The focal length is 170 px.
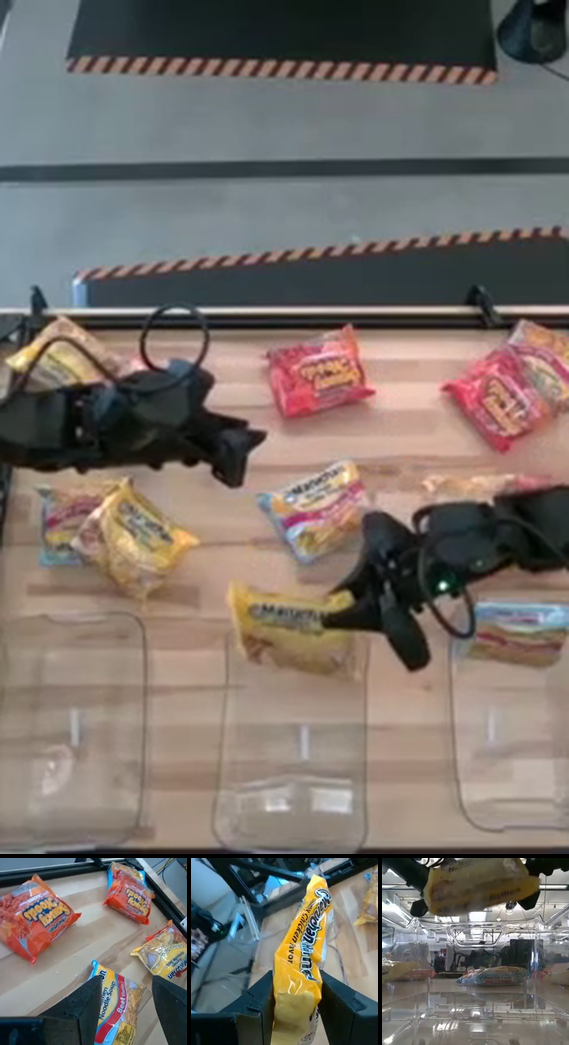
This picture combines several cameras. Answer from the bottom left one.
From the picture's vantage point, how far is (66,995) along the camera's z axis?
293 millimetres

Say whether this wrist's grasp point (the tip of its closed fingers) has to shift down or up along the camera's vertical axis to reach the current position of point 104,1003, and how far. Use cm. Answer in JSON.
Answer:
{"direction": "down", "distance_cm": 6.5}

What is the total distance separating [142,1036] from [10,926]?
301mm

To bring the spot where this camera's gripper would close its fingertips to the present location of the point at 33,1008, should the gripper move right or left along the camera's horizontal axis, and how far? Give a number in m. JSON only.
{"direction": "left", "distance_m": 0.112}

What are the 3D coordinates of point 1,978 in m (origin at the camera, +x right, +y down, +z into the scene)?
(-0.137, 0.040, 0.267)

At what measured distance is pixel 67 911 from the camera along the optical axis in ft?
1.111

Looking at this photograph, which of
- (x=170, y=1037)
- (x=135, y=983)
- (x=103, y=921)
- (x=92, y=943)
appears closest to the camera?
(x=170, y=1037)

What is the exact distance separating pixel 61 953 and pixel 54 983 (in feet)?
0.199

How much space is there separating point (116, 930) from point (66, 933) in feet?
0.428

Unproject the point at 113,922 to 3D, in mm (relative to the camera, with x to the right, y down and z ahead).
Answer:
(52, -75, 430)

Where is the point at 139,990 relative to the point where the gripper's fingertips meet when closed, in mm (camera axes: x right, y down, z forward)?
(66, 53, 202)

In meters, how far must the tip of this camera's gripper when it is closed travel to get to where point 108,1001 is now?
0.183

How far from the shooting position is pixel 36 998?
0.894 feet

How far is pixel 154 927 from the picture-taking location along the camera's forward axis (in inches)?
19.47

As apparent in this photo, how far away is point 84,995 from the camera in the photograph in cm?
7.6

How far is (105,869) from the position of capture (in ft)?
1.706

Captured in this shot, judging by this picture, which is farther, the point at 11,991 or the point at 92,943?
the point at 92,943

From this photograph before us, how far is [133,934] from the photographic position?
44.0 centimetres

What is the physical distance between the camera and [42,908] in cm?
31.4

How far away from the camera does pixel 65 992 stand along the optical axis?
0.967 ft

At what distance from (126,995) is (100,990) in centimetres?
21.3

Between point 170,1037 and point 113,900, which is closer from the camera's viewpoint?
point 170,1037

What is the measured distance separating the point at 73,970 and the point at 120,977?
88mm

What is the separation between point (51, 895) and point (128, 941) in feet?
0.683

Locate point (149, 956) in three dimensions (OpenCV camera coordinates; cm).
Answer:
(13.1, 1.3, 37.8)

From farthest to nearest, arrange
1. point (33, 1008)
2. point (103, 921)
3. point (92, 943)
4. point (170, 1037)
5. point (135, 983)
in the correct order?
point (103, 921)
point (92, 943)
point (135, 983)
point (33, 1008)
point (170, 1037)

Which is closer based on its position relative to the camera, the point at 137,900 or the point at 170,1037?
the point at 170,1037
